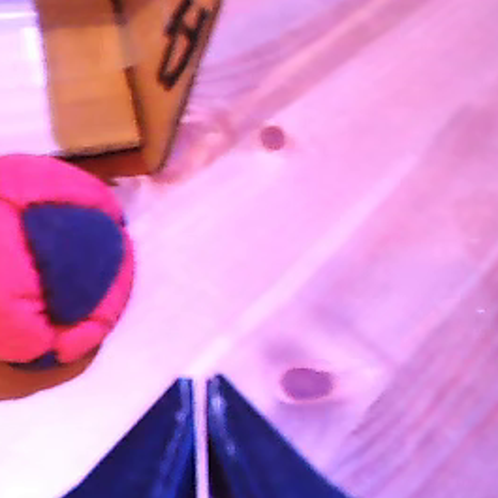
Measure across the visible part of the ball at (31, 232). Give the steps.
Real size ≈ 5.4 cm
Edges: (31, 156), (31, 367)
Size in the image = 367 − 156 = 211 px
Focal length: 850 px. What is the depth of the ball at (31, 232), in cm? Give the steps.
Distance = focal length × real size / size in the image = 850 × 5.4 / 211 = 21.8 cm
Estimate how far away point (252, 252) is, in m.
0.279
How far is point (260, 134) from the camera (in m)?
0.316
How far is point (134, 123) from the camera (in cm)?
28.3
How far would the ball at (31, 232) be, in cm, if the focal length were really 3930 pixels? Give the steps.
Distance = focal length × real size / size in the image = 3930 × 5.4 / 211 = 100.6 cm
